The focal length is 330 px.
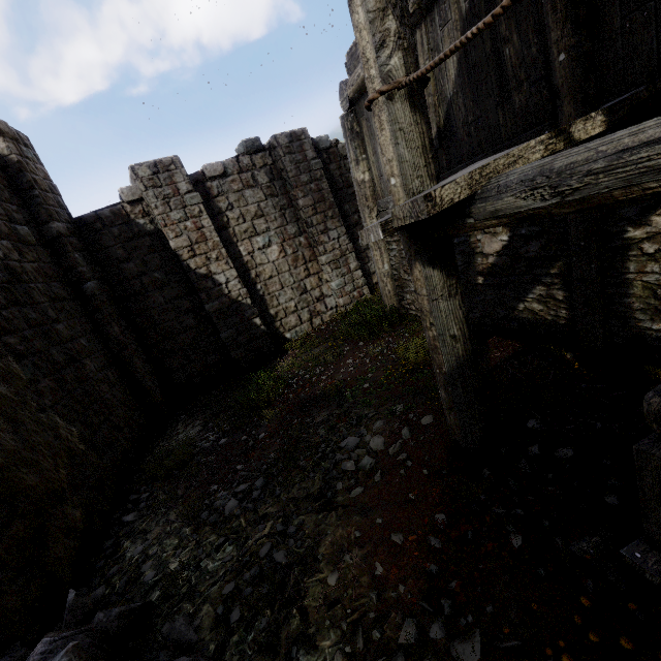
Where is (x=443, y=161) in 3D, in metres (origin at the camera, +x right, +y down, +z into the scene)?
(1.81, -2.71, 5.30)

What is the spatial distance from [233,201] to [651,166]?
10.6 metres

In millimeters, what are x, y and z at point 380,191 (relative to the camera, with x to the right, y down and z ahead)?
(1141, -3164, 7527)

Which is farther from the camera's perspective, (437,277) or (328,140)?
(328,140)

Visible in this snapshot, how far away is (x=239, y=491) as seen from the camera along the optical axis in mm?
4648

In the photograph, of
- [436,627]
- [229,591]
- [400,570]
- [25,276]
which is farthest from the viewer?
[25,276]

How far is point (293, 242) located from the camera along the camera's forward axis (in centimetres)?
1138

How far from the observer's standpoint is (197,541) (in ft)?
13.3

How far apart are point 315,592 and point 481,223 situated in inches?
129

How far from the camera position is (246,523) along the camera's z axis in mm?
4035

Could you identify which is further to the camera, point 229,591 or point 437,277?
point 229,591

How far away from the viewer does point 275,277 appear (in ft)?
36.6

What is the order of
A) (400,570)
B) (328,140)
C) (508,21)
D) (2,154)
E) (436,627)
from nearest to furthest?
1. (436,627)
2. (400,570)
3. (508,21)
4. (2,154)
5. (328,140)

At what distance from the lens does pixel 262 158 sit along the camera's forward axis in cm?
1064

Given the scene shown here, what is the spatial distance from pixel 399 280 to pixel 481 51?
15.6ft

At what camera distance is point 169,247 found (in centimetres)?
954

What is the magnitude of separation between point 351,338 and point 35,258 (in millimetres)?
7051

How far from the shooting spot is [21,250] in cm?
634

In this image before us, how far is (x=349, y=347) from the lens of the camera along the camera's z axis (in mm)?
8438

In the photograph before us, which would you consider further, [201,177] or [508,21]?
[201,177]

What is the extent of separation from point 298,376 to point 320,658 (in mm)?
5705

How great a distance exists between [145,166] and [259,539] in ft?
30.6

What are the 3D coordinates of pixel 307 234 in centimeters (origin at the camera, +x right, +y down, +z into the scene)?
(-82, -335, 1160)
